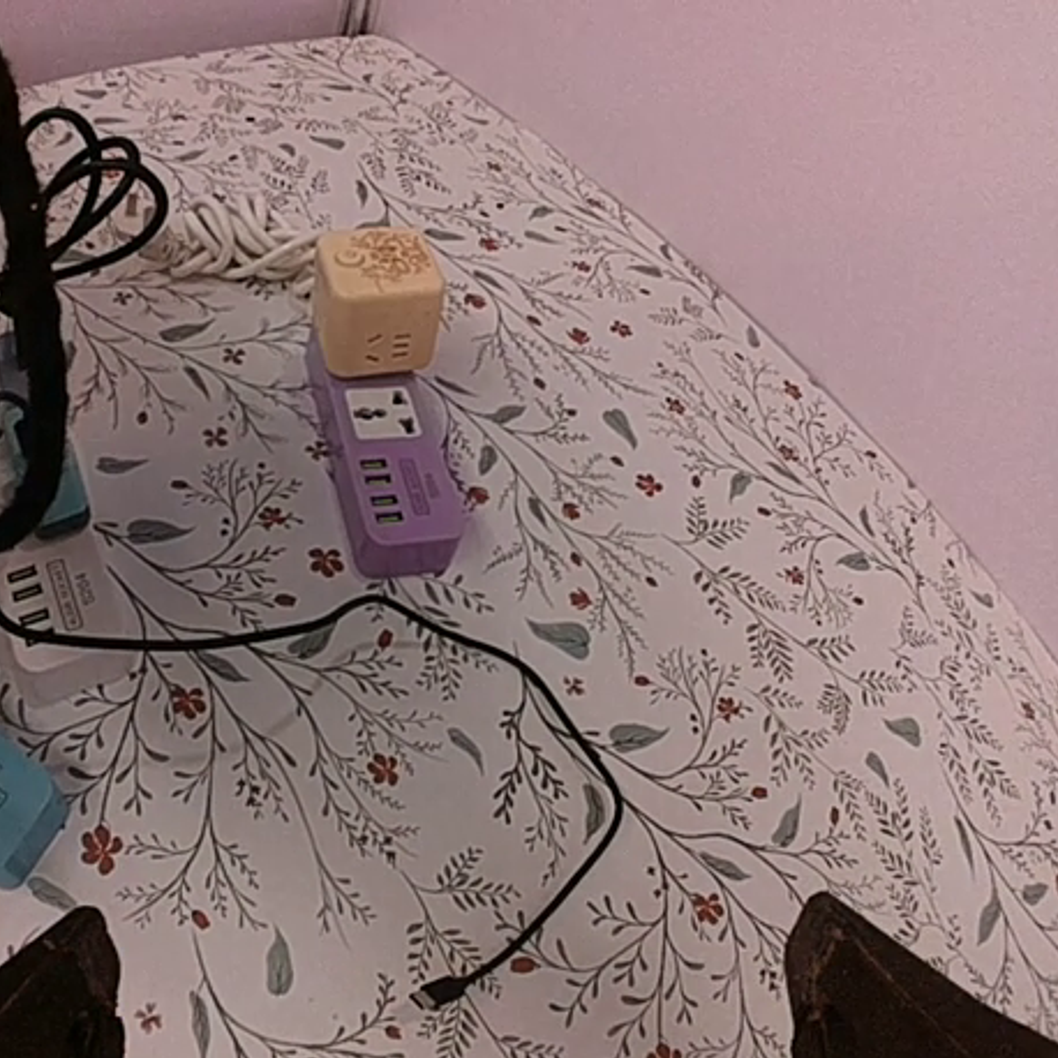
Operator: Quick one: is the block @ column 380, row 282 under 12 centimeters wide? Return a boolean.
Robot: true
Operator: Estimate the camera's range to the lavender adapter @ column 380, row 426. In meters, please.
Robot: 0.389
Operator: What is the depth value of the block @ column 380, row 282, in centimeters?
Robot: 35.5
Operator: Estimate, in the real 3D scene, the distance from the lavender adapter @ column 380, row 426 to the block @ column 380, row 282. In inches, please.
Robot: 2.8
